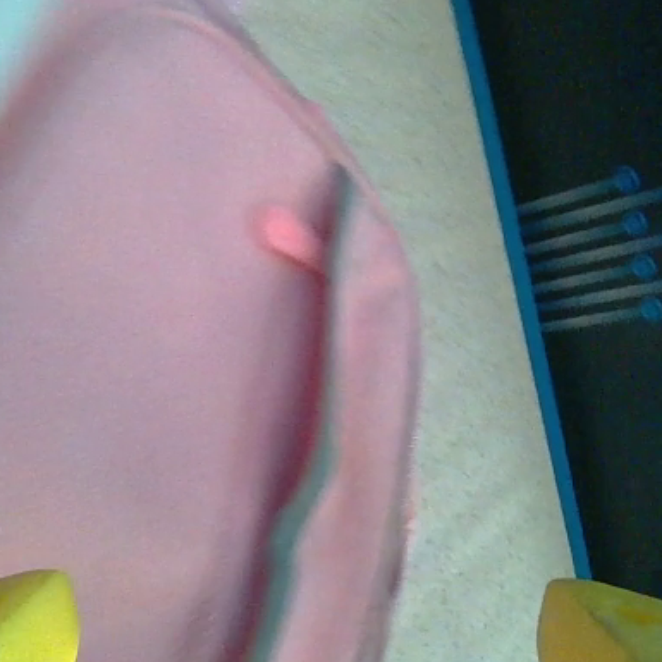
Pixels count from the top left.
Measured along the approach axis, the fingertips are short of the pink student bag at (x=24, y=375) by 6.7 cm.
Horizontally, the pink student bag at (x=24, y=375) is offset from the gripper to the left.
